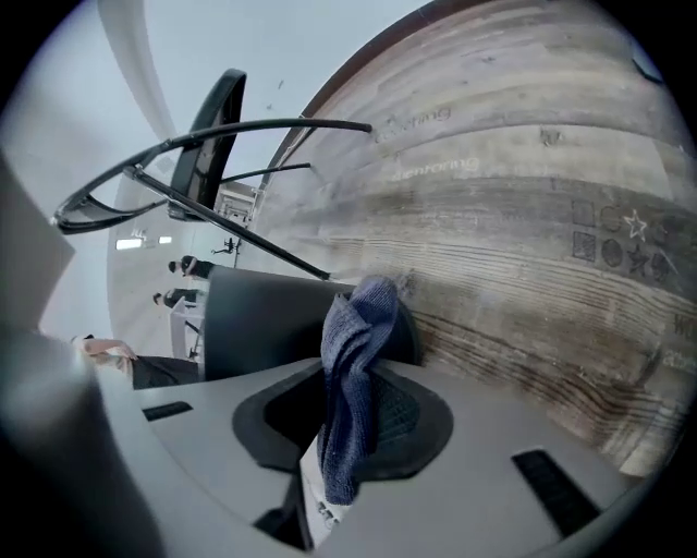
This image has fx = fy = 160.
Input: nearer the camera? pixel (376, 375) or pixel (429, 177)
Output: pixel (376, 375)
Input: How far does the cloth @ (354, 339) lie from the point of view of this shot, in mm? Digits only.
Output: 89
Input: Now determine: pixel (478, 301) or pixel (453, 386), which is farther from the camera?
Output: pixel (478, 301)
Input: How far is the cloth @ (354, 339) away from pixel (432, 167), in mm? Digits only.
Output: 299
